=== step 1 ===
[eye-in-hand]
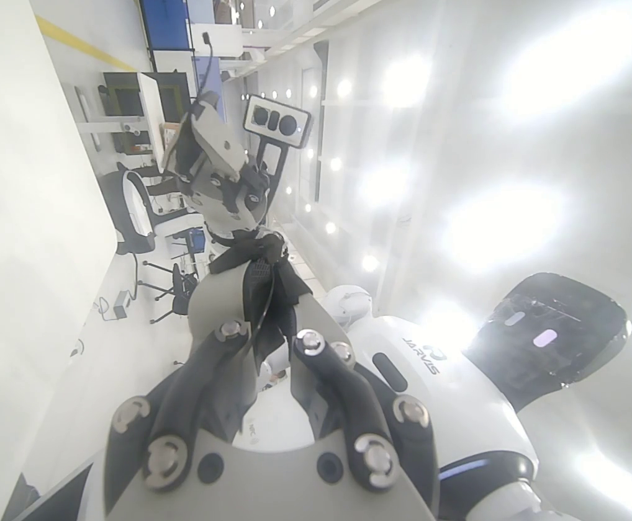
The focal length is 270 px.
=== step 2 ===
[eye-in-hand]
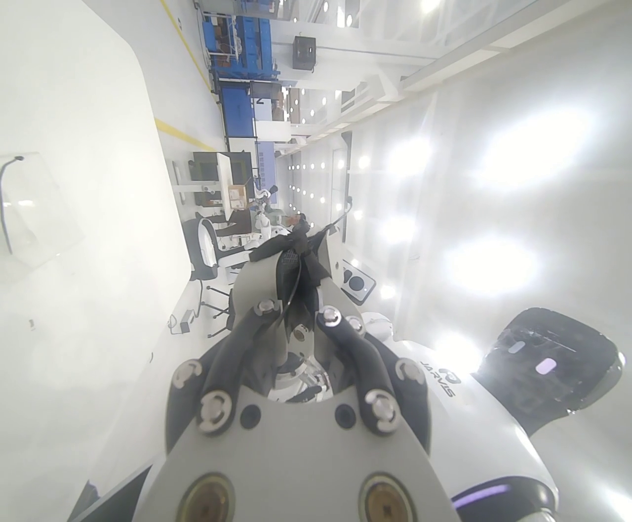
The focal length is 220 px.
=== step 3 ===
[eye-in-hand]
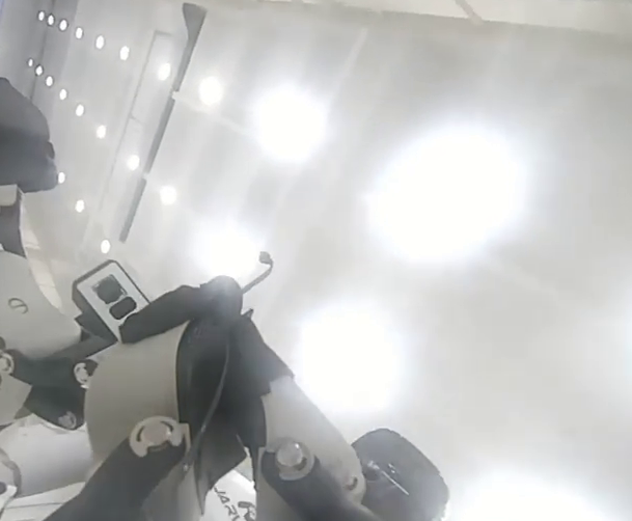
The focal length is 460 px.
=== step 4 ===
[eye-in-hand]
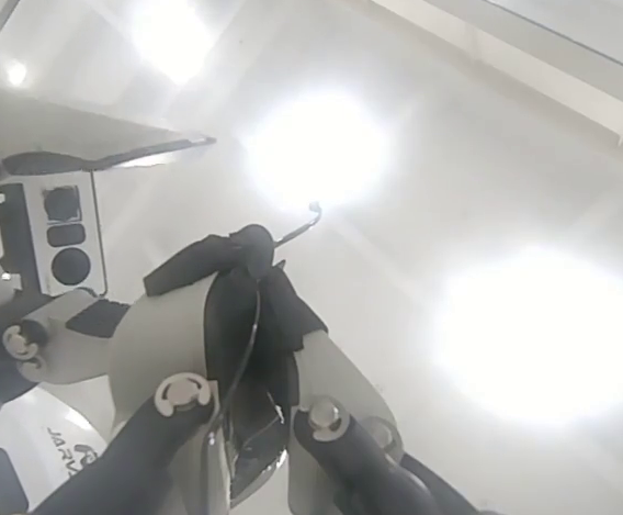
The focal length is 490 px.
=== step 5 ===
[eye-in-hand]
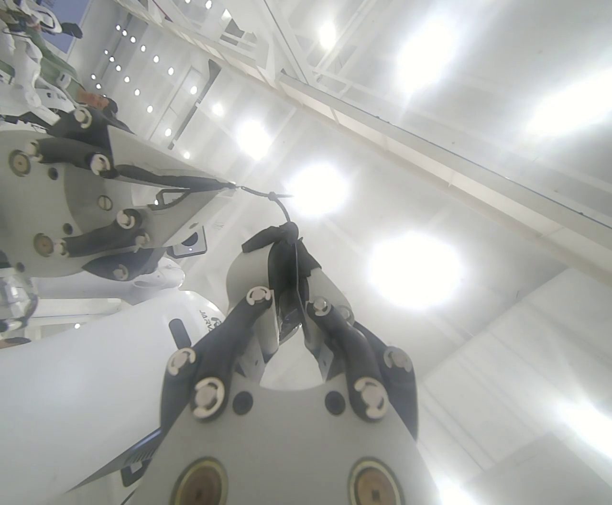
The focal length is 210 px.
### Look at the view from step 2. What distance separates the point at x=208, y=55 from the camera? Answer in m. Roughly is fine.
4.7 metres

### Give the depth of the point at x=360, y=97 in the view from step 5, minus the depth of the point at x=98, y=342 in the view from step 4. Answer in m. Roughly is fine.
2.8 metres

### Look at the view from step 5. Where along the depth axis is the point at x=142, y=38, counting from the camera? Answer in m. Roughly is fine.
5.4 metres

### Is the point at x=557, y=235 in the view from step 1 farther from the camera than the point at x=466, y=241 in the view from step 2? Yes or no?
No

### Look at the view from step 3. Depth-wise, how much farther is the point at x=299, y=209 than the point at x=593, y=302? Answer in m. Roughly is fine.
1.5 metres

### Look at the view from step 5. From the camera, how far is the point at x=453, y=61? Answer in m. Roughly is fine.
2.6 metres

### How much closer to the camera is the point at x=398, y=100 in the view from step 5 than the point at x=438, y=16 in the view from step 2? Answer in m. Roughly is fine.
0.5 metres

